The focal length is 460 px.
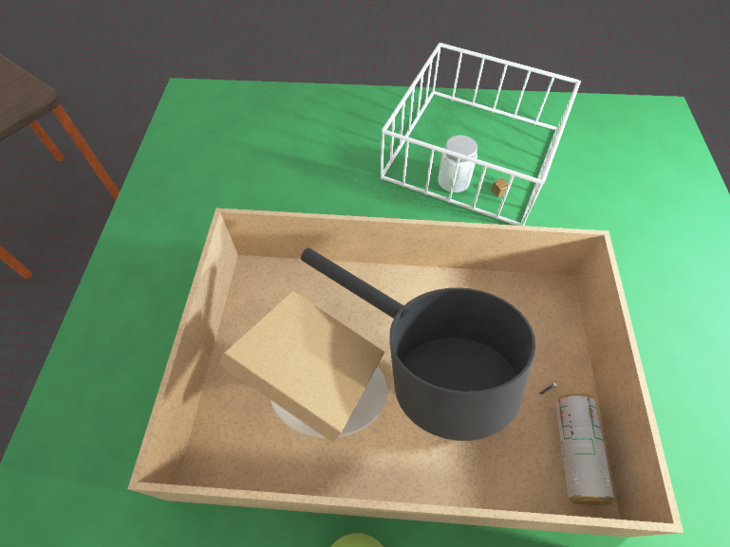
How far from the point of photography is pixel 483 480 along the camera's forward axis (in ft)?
2.035

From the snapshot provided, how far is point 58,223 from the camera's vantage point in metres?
1.647

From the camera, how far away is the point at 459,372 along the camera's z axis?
61.8cm

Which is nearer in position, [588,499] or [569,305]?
[588,499]

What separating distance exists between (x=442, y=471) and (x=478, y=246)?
341 millimetres

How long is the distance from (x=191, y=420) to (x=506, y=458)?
0.443m

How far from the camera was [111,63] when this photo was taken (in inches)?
83.88

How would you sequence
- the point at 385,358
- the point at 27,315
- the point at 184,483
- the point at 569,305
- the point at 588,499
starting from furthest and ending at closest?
1. the point at 27,315
2. the point at 569,305
3. the point at 385,358
4. the point at 184,483
5. the point at 588,499

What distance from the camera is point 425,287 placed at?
77.8cm

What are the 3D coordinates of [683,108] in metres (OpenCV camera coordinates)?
(0.708, -0.367, 1.020)

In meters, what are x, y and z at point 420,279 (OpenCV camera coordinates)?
(0.094, 0.010, 0.787)

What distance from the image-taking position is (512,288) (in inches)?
30.57

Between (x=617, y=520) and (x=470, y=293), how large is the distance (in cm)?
29.8

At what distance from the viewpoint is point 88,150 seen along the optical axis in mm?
1466

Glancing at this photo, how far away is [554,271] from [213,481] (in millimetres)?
620

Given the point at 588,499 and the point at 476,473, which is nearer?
the point at 588,499

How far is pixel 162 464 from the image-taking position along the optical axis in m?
0.574
